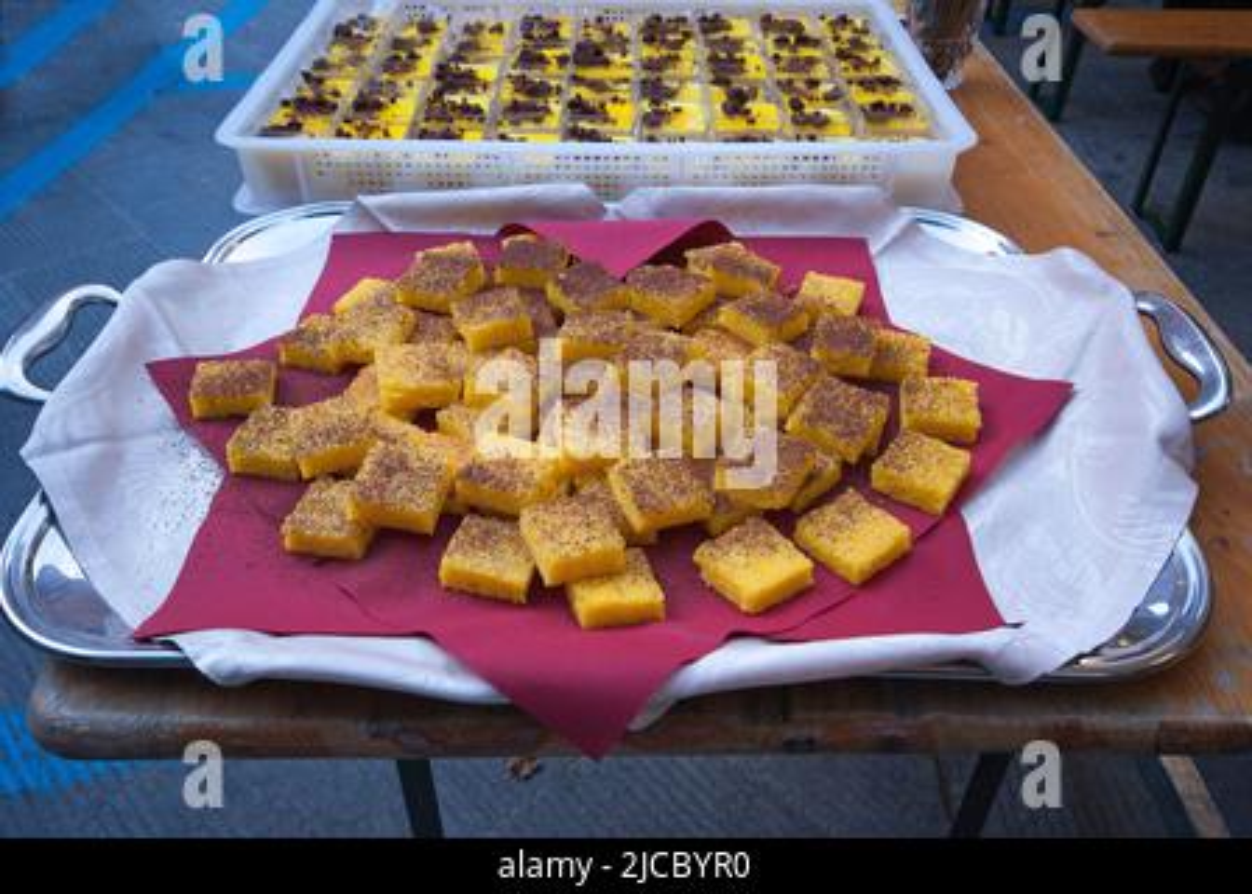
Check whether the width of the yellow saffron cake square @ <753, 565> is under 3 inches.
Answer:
Yes
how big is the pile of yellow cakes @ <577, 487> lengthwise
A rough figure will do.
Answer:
15 inches
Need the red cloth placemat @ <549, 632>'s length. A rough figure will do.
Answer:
15 inches
